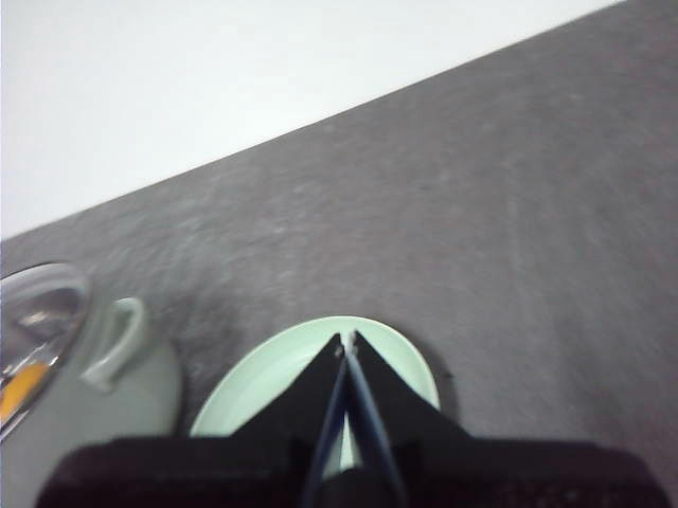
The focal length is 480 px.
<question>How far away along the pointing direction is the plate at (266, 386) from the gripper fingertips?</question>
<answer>22.3 centimetres</answer>
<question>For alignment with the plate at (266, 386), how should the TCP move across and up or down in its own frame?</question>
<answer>6.8 centimetres left, 18.1 centimetres down</answer>
